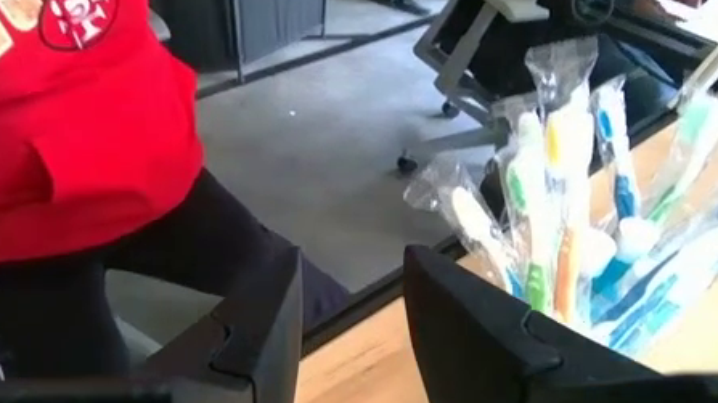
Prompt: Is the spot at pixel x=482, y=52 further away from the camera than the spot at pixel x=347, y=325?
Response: yes

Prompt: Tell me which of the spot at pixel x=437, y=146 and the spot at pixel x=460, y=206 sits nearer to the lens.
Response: spot at pixel x=460, y=206

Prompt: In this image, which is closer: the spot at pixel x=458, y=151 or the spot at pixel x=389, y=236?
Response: spot at pixel x=389, y=236

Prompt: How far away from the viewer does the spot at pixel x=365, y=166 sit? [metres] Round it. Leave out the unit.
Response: 1.8

